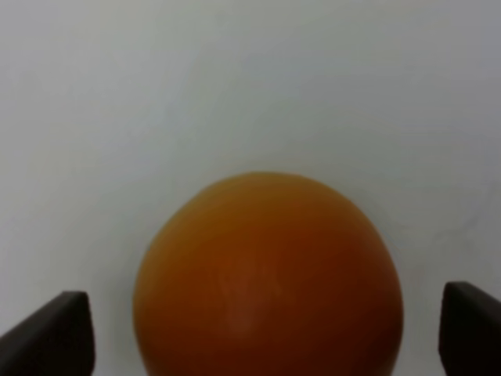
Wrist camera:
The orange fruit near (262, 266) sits 28 millimeters from the gripper's fingertips.
